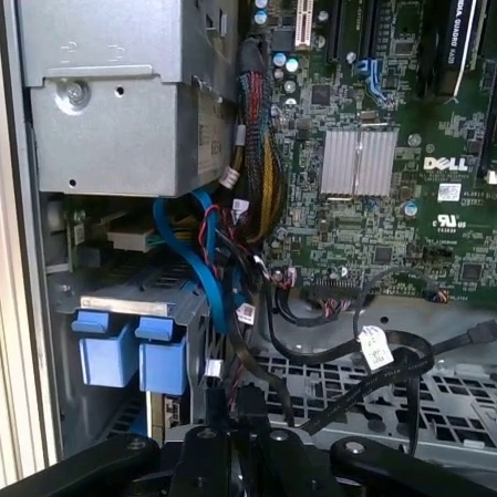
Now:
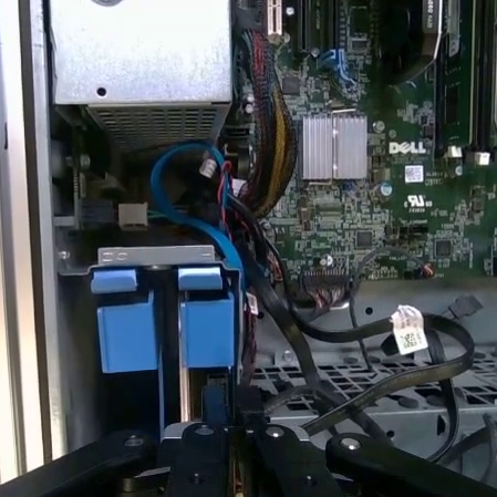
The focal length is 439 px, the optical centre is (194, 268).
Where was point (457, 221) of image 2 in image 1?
[493, 246]
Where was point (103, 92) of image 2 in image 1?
[74, 183]
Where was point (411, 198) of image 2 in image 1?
[441, 218]
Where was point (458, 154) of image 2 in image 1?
out of view
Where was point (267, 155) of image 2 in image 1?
[256, 197]
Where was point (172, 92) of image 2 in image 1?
[127, 186]
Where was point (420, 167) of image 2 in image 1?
[457, 186]
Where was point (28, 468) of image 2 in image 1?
hidden
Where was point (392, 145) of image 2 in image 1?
[428, 160]
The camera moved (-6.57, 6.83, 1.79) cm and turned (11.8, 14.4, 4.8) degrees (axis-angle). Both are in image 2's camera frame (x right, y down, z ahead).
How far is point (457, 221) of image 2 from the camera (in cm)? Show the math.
Same point in image 1: (493, 246)
Lens distortion: small
With the camera's turn undone = (493, 246) rotated by (-11.8, -14.4, -4.8) degrees = (355, 317)
Disparity in x = 355 - 457 = -102 px
Pixels from centre = 355 - 194 = 161 px
Depth = (focal length * move right - pixels from centre * move ahead) / disparity = (439 * (-6.57) - 161 * 1.79) / (-102) = (-2884.23 - 288.19) / (-102) = -3172.42 / (-102) = 31.1 cm
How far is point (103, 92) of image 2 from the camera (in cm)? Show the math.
Same point in image 1: (74, 183)
Lens distortion: small
With the camera's turn undone = (74, 183) rotated by (-11.8, -14.4, -4.8) degrees = (-57, 287)
Disparity in y = 287 - 92 = 195 px
Pixels from centre = 287 - 268 = 19 px
Depth = (focal length * move down - pixels from centre * move ahead) / disparity = (439 * 6.83 - 19 * 1.79) / 195 = (2998.37 - 34.01) / 195 = 2964.36 / 195 = 15.2 cm
